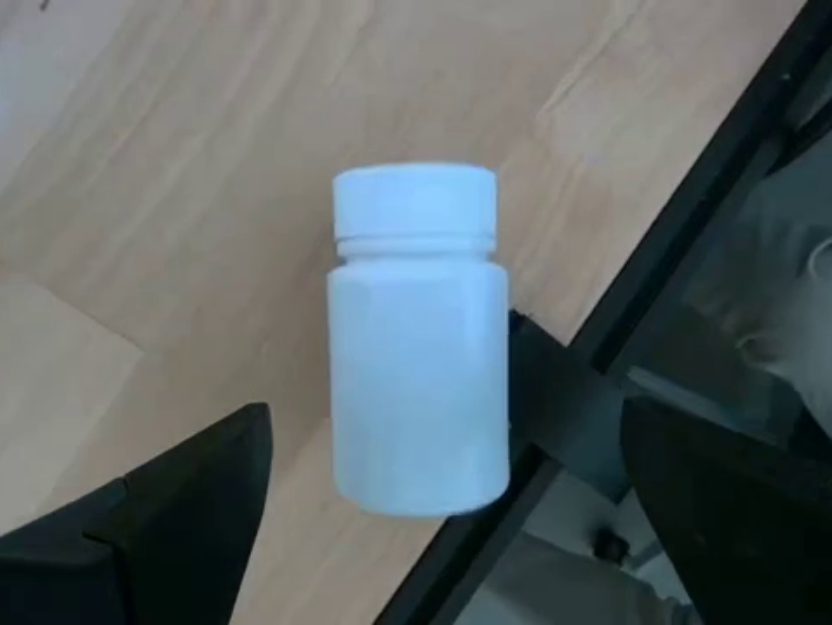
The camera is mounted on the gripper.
I need to line up with the white bottle. How far sideways? Answer in centimeters. Tell me briefly. Should be 0.5 cm to the left.
Vertical offset of the white bottle w.r.t. gripper axis, tool frame. Answer in centimeters. Tell me briefly. 2.0 cm up in the tool frame.
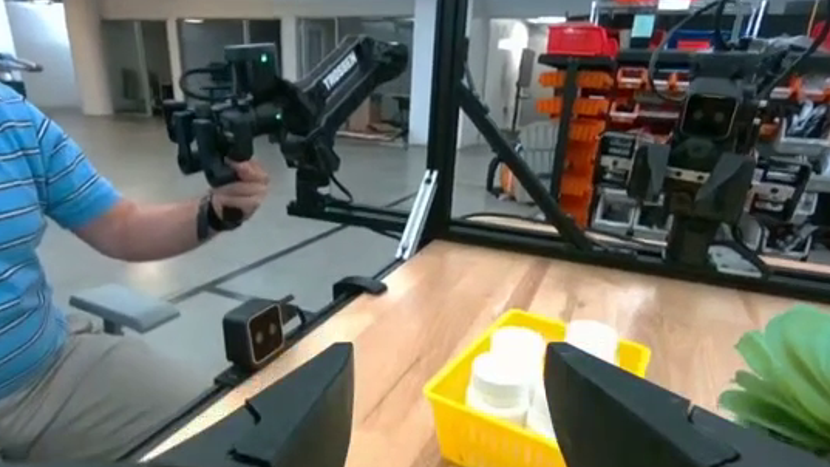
I need to line up with the basket at <492, 446>. How far sideways? Answer in centimeters. Tell me briefly. Should be 4.5 cm to the right.
Vertical offset of the basket at <492, 446> w.r.t. gripper axis, tool frame. Answer in centimeters. Tell me briefly. 14.5 cm down in the tool frame.
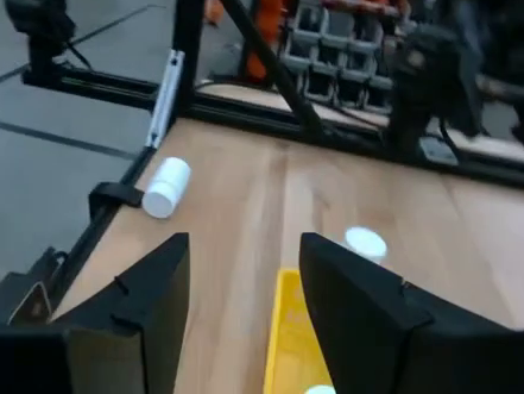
I need to line up with the yellow basket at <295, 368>. How far sideways? Answer in centimeters. Tell me briefly. Should be 6.0 cm to the right.
Vertical offset of the yellow basket w.r.t. gripper axis, tool frame. Answer in centimeters. Tell me briefly. 19.0 cm down in the tool frame.
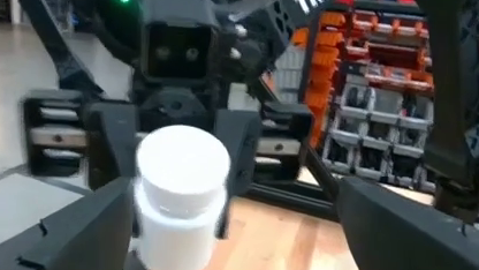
I need to line up with the bottle at <182, 158>. How far sideways? Answer in centimeters. Tell me briefly. Should be 1.7 cm to the left.
